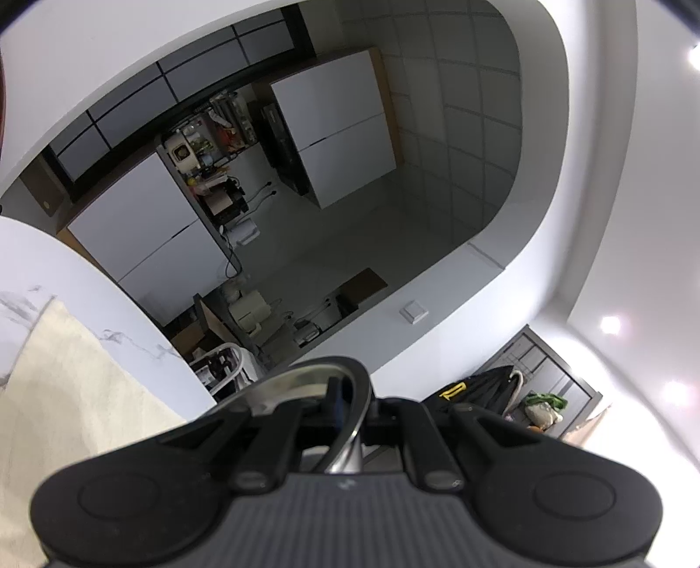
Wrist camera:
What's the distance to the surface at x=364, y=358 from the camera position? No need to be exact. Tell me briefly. 1.3 metres or so.
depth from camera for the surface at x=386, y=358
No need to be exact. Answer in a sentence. It's about 1.3 metres away.
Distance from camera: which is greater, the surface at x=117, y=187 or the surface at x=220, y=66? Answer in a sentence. The surface at x=220, y=66 is farther.
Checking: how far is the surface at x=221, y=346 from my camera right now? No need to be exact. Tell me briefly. About 1.3 metres.
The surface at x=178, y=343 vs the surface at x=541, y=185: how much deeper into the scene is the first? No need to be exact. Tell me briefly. About 0.3 metres.
